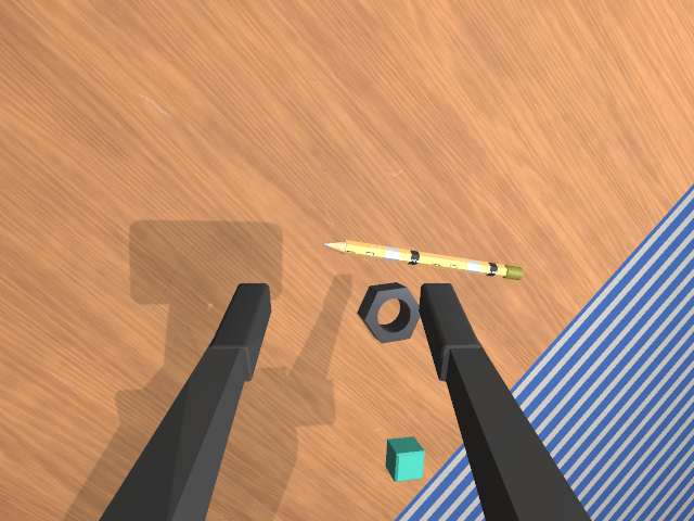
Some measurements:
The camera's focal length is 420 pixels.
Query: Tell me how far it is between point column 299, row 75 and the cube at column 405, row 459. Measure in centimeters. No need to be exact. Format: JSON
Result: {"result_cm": 24}
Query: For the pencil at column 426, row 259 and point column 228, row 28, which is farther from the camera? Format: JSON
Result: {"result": "pencil at column 426, row 259"}
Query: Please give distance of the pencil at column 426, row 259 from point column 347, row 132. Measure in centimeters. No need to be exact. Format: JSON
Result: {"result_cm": 9}
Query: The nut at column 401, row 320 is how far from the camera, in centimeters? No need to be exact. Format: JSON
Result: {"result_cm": 26}
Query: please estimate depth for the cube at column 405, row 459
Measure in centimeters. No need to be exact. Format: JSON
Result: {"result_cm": 26}
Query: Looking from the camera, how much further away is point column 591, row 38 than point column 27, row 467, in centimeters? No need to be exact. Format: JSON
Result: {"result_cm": 5}
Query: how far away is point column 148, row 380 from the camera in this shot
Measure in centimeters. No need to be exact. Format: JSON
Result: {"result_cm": 23}
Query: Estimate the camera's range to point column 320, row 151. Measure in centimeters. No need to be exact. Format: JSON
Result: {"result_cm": 24}
